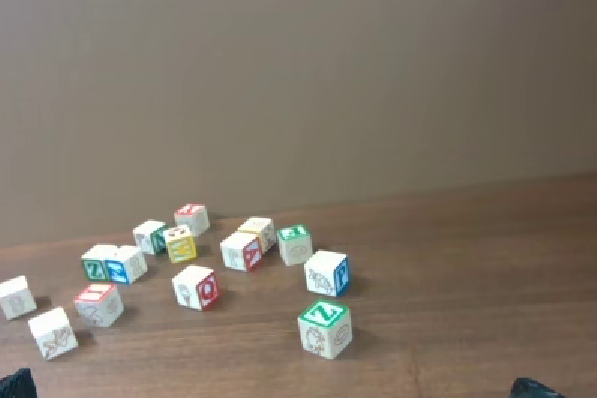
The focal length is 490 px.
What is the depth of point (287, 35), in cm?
54.8
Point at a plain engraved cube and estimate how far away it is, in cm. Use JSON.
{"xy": [324, 320], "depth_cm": 37.1}
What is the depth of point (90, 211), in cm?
66.1
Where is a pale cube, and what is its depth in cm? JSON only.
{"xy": [194, 283], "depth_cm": 45.6}
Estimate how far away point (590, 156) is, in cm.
59.0
